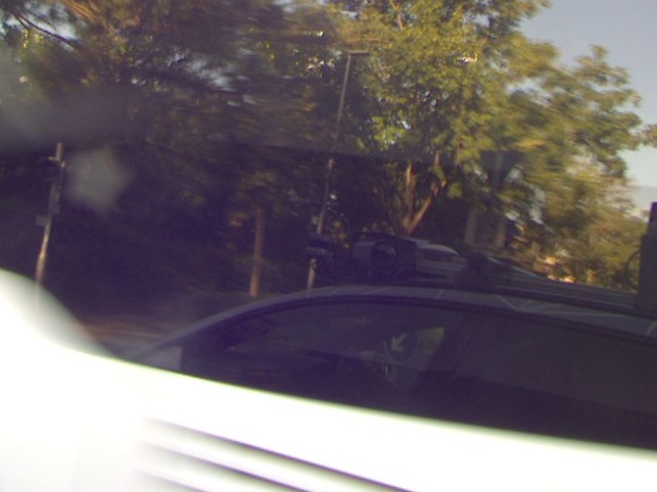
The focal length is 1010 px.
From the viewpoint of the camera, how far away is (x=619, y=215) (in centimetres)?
149

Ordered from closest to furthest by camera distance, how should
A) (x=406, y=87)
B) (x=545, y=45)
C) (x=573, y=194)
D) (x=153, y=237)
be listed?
(x=573, y=194) → (x=545, y=45) → (x=406, y=87) → (x=153, y=237)

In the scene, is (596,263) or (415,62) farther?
(415,62)

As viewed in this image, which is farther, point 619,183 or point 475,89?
point 475,89

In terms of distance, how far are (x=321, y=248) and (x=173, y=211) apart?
26 cm

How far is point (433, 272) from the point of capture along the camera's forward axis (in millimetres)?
1586

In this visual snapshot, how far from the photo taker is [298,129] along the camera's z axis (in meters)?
1.68

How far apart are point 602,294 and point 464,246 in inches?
8.3

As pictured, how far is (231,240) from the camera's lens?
1717 millimetres

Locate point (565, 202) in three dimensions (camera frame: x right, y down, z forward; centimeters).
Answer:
(33, -6, 149)

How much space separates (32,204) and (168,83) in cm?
77

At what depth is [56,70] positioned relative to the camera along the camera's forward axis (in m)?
2.13

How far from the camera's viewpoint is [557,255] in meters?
1.49

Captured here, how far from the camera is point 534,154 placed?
1571mm

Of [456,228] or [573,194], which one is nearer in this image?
[573,194]

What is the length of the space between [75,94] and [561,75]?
1.14 meters

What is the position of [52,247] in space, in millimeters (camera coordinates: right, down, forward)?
(-1371, 9, 4891)

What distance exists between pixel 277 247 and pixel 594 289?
1.63 ft

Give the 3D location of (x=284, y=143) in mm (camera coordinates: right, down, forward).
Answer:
(-79, -171, 1743)

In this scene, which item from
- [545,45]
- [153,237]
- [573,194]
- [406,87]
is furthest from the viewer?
[153,237]

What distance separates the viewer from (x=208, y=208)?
5.77ft

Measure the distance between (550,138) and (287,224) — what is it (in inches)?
17.6

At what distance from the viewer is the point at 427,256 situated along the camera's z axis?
5.20 ft
